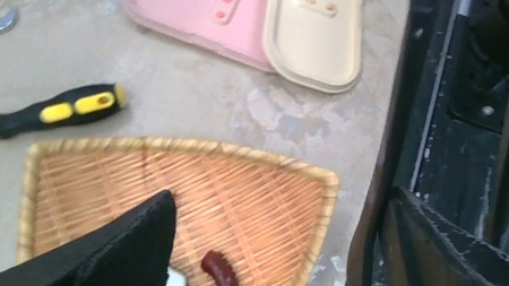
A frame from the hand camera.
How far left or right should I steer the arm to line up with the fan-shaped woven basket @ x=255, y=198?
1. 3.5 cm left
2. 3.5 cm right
1
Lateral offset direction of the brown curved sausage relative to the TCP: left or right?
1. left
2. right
1
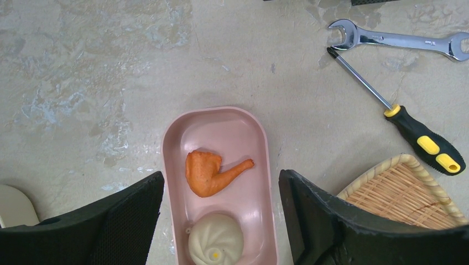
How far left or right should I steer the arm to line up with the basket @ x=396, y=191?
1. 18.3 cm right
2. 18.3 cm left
1
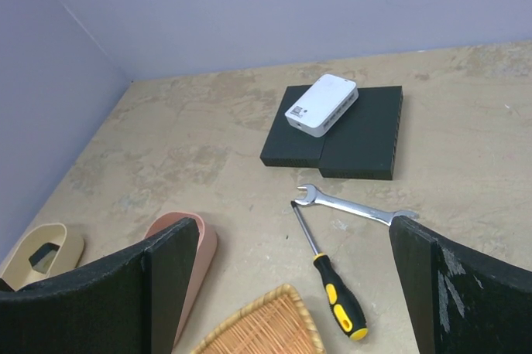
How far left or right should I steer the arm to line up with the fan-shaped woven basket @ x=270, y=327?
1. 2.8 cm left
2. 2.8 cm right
1
